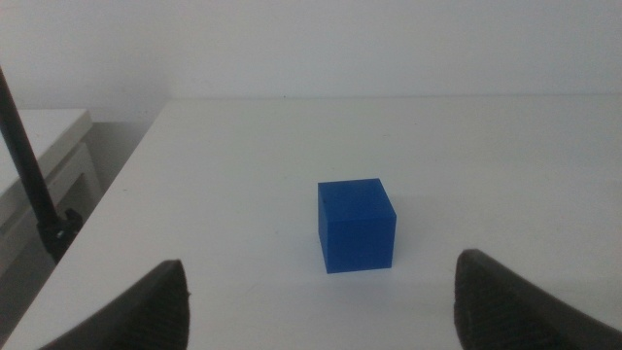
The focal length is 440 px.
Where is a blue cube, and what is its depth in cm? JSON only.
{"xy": [356, 225], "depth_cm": 30.9}
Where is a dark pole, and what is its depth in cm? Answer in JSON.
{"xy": [29, 165], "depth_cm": 43.8}
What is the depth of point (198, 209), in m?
0.413
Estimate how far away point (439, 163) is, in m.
0.476
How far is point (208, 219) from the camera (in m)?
0.401
